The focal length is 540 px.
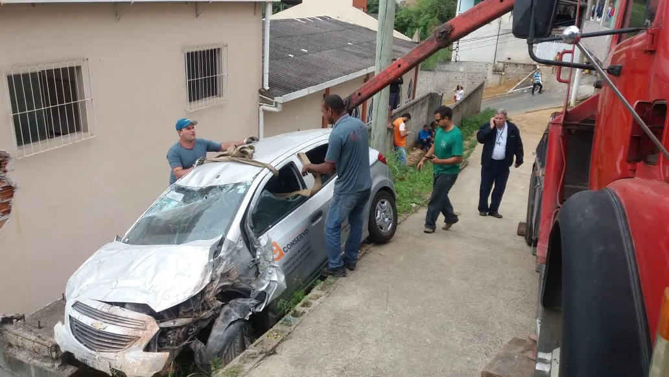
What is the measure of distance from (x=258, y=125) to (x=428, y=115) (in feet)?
21.1

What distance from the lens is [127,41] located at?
7824mm

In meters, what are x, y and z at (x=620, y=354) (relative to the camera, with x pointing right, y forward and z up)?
(0.93, 1.78, -0.54)

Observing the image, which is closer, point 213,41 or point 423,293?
point 423,293

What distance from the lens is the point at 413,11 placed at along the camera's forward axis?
168ft

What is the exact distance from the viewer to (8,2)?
5.86m

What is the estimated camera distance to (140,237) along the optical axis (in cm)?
485

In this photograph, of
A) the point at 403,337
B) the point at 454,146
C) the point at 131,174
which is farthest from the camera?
the point at 131,174

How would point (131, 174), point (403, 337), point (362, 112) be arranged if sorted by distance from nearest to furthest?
point (403, 337)
point (131, 174)
point (362, 112)

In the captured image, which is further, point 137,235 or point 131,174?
point 131,174

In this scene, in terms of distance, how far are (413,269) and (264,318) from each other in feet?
6.09

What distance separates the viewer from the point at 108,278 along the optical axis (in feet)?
13.8

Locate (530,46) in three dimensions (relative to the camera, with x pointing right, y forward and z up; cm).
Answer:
(98, 272, 71)

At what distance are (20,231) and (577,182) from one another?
6.10 metres

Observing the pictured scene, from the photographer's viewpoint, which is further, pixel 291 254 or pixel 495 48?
pixel 495 48

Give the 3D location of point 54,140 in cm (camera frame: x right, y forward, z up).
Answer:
(-353, 687, 61)

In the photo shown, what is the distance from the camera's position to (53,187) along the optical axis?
6.88 meters

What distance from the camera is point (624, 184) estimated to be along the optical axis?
2373 mm

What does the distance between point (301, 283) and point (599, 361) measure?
3.66 m

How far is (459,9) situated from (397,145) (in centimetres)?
3214

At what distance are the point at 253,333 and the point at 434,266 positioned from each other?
2.19 meters

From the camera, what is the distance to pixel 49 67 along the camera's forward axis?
671 cm

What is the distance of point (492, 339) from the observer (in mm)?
4570
